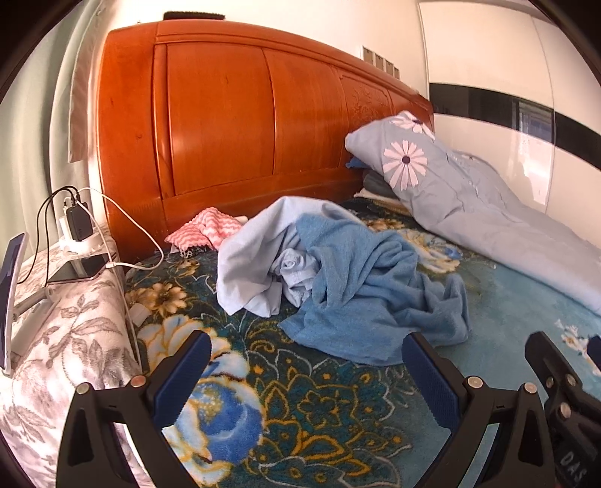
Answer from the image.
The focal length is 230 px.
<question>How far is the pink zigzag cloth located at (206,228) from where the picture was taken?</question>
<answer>419 mm</answer>
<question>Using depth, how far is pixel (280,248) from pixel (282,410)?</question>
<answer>199 mm</answer>
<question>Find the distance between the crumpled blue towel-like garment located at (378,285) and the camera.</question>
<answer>259 mm</answer>
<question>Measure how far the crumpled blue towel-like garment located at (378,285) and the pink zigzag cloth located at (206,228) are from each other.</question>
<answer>336 mm</answer>
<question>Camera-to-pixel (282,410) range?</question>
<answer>176 mm</answer>
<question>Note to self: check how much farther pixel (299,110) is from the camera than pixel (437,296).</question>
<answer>279 mm</answer>
